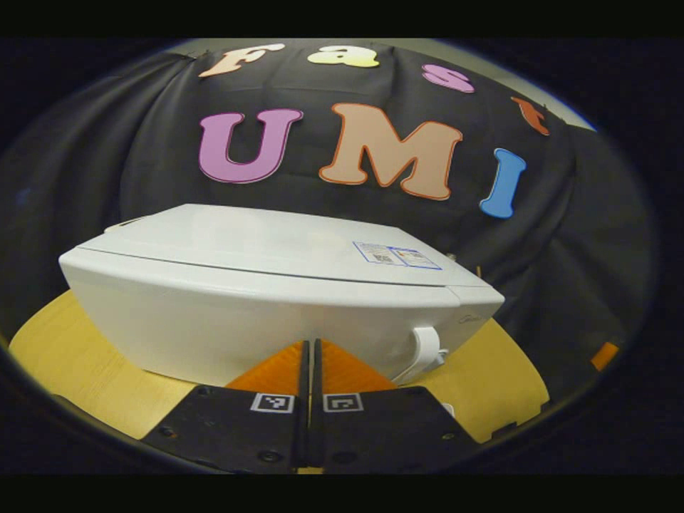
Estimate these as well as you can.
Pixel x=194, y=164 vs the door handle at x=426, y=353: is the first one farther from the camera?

yes

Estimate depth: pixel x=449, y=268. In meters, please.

0.226 m

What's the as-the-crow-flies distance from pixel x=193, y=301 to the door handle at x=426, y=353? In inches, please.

6.6 in

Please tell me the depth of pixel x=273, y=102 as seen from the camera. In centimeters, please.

43.7 cm

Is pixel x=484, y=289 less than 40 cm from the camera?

yes

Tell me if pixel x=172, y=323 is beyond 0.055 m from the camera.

yes

